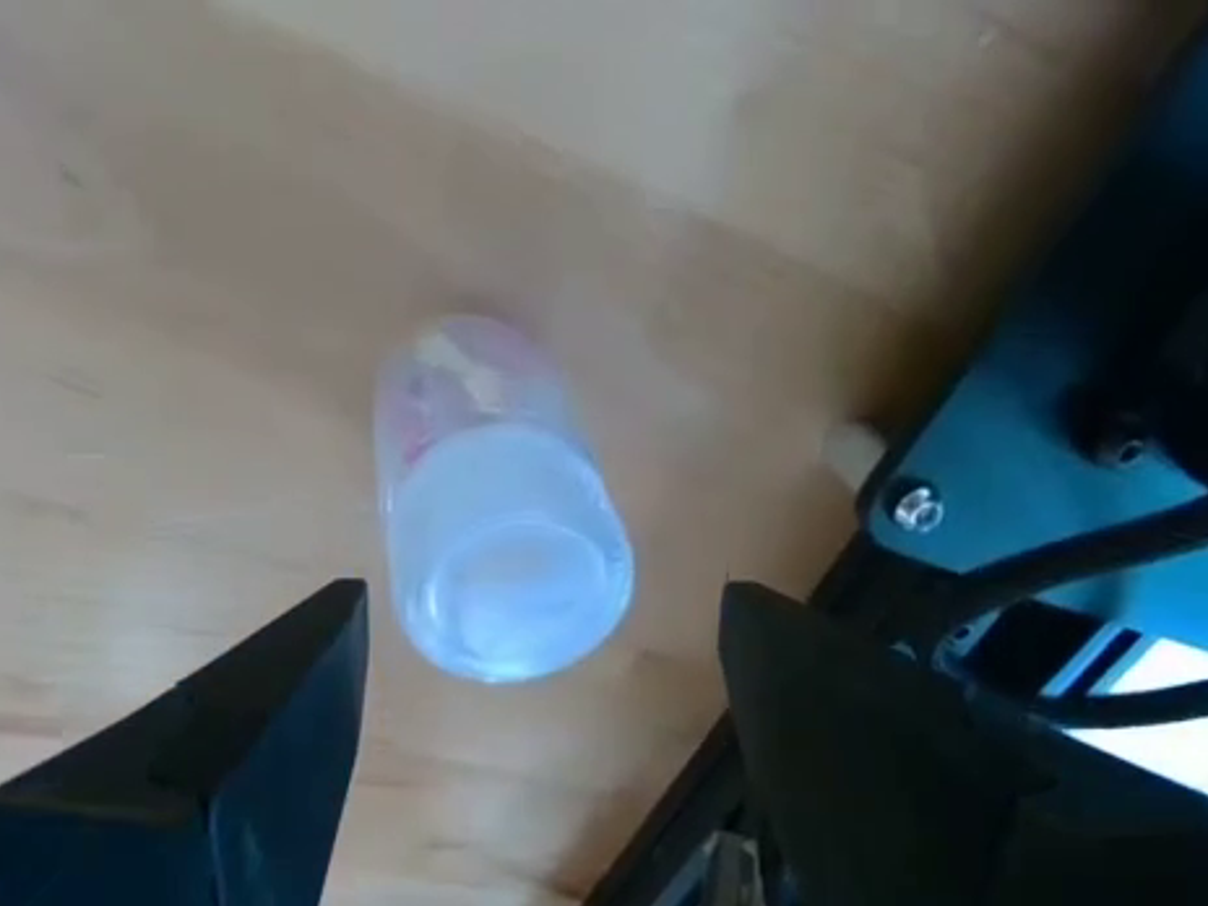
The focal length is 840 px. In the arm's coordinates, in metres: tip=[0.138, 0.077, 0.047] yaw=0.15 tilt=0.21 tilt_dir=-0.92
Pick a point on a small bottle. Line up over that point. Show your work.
Small bottle: pixel (493, 503)
Where the gripper would land: (563, 603)
Offset right in the picture: about -0.008 m
Offset up in the picture: about 0.012 m
Picture right, in the arm's axes = (cos(yaw), sin(yaw)) = (cos(0.15), sin(0.15)) = (0.989, 0.149)
Picture up, in the arm's axes = (-sin(yaw), cos(yaw)) = (-0.149, 0.989)
Move = offset right * picture right + offset up * picture up = -0.008 * (0.989, 0.149) + 0.012 * (-0.149, 0.989) = (-0.010, 0.011) m
Goal = tip + move = (0.138, 0.077) + (-0.010, 0.011) = (0.128, 0.088) m
Distance to move = sqrt((-0.010)^2 + 0.011^2) = 0.015 m
Lined up to begin with (within 0.02 m)? 0.015 < 0.02, so yes
